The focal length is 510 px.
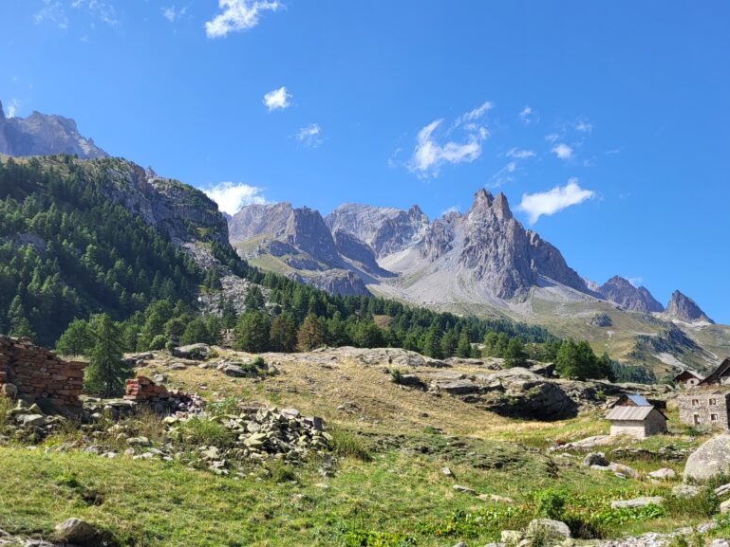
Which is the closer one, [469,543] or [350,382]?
[469,543]

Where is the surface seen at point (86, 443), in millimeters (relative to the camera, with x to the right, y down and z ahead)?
(-9537, 5853, 16567)

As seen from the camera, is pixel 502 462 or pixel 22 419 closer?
pixel 22 419

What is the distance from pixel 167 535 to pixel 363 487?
824 centimetres

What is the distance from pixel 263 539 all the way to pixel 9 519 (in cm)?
554

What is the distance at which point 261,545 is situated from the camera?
461 inches

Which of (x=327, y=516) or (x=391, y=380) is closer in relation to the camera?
(x=327, y=516)

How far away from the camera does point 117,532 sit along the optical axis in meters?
10.6

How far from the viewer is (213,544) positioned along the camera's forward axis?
11.3 metres

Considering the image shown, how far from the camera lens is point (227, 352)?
7561 cm

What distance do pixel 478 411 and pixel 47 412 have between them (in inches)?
2088

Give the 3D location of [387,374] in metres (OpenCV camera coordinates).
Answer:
(2.85, 13.77, 68.89)

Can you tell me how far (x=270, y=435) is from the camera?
2104 centimetres

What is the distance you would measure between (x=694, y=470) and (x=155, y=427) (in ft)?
75.7

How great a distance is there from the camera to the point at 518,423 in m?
62.4

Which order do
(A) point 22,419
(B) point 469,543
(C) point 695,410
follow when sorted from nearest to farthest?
1. (B) point 469,543
2. (A) point 22,419
3. (C) point 695,410

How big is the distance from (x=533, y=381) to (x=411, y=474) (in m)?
56.3

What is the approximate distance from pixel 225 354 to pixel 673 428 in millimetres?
53865

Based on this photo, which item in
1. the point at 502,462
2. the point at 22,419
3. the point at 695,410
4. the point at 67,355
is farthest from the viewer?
the point at 67,355

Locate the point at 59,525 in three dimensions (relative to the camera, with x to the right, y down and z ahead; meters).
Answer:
(-6.25, 5.18, 9.83)

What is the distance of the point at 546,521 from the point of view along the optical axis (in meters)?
11.9

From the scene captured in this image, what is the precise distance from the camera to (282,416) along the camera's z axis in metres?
24.2

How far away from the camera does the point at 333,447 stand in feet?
75.0
